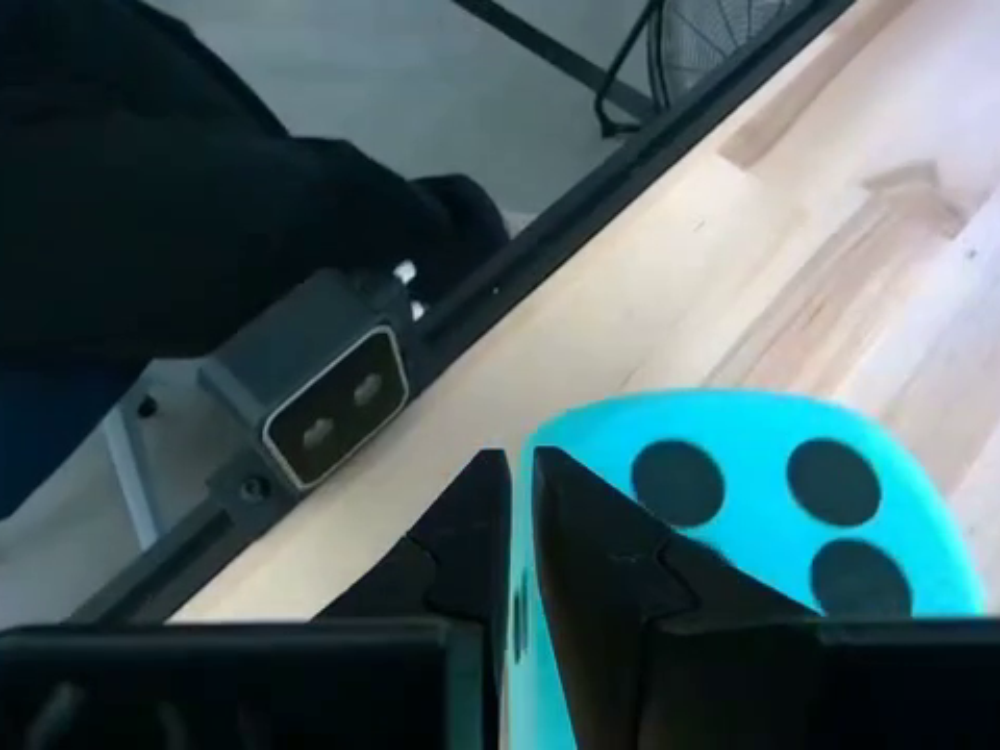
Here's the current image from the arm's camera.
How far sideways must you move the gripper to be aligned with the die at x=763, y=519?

0.04 metres right

